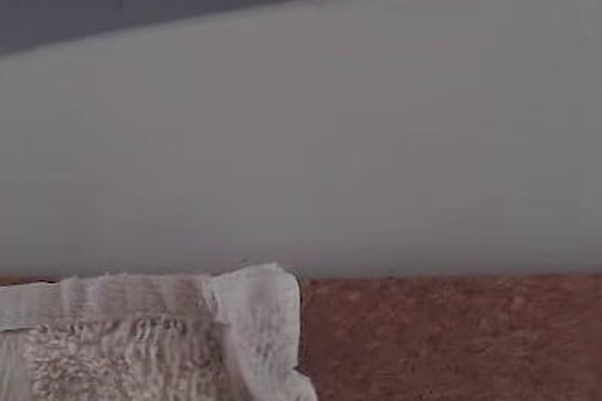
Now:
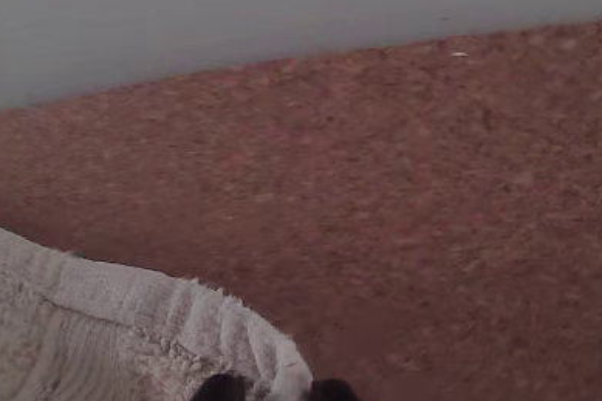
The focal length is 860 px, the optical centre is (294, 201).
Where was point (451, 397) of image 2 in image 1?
out of view
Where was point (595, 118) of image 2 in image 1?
[364, 368]
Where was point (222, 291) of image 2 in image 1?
moved
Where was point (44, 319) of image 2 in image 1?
moved
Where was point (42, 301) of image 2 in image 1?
moved
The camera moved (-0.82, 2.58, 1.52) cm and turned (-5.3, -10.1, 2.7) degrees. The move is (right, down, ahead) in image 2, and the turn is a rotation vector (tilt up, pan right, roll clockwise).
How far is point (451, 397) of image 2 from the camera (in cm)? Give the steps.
Match in image 1: out of view, so can't triangulate
Estimated depth ≈ 12.8 cm
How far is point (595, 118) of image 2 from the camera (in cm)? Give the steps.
Match in image 1: (364, 368)
Lens distortion: too large to triangulate
Estimated depth ≈ 12.0 cm
